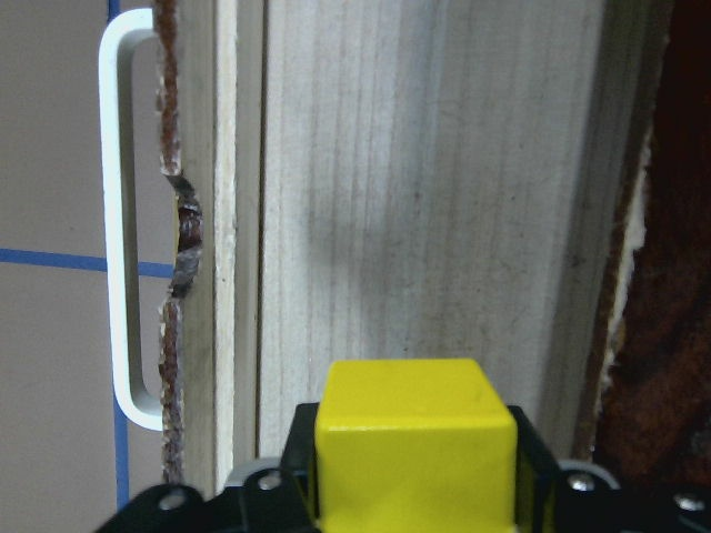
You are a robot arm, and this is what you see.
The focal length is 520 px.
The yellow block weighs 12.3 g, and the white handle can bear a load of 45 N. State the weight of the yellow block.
12.3 g
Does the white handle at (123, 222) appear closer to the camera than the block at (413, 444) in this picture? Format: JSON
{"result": false}
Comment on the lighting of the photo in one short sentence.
The lighting is soft and rather dim, with darker areas along the right side.
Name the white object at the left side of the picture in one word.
Handle
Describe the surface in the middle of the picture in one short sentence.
It is a pale, greyish surface with a streaky wood-like grain.
